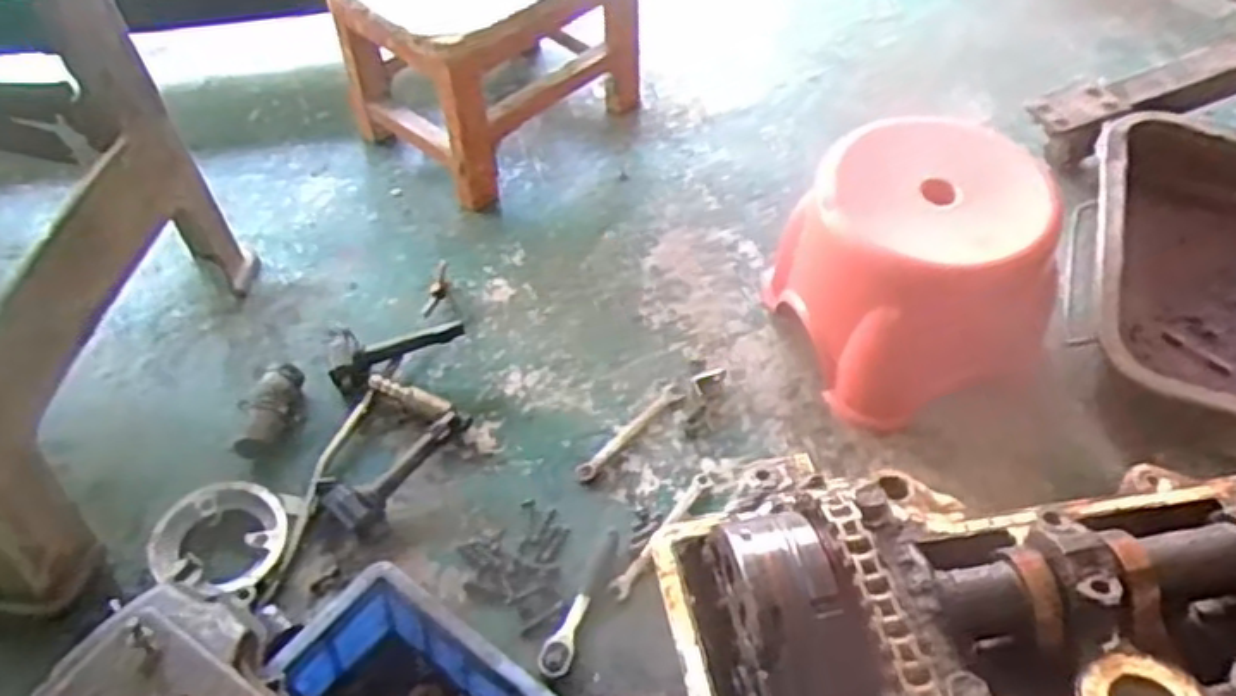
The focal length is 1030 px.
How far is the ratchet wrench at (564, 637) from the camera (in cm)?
93.6
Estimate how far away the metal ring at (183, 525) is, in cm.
94.6
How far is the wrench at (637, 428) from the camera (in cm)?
104.0
